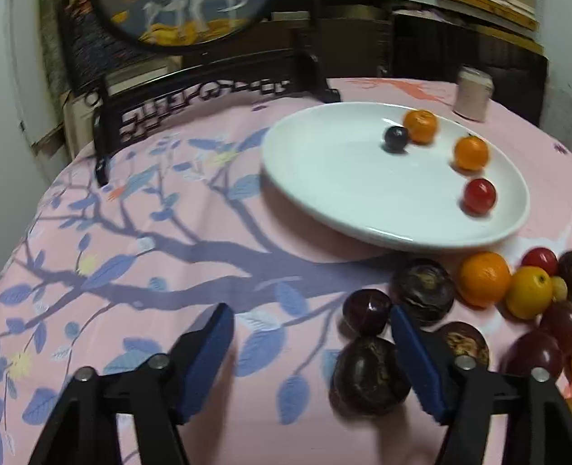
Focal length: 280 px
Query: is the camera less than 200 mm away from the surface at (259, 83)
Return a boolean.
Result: false
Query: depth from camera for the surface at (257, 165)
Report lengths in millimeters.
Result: Roughly 265 mm from the viewpoint.
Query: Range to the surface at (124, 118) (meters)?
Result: Maybe 0.341 m.
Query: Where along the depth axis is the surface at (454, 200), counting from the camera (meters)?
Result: It's 0.214 m away.
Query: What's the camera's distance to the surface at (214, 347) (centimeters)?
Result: Close to 9.5 cm.
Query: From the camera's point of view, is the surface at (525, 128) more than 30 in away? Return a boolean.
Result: false
